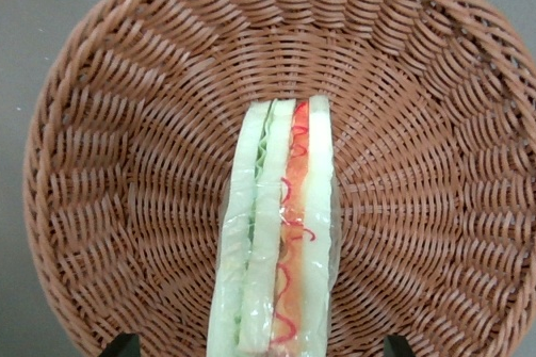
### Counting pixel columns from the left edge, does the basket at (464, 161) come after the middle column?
yes

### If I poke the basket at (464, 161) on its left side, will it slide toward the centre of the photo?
no

